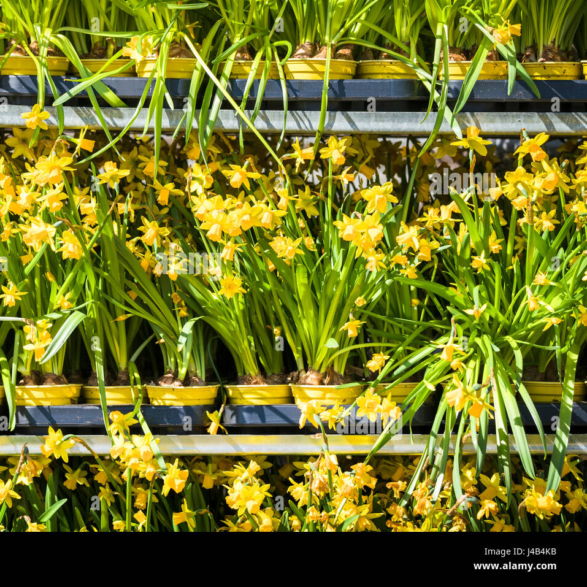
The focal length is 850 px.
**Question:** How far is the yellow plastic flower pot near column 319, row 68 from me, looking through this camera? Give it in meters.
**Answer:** 1.16 m

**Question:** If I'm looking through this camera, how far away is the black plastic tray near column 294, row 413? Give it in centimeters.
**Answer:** 116 cm

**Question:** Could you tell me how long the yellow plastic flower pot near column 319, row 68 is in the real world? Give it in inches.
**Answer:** 4 in

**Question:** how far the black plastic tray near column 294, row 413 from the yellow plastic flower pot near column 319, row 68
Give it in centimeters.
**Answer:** 47 cm

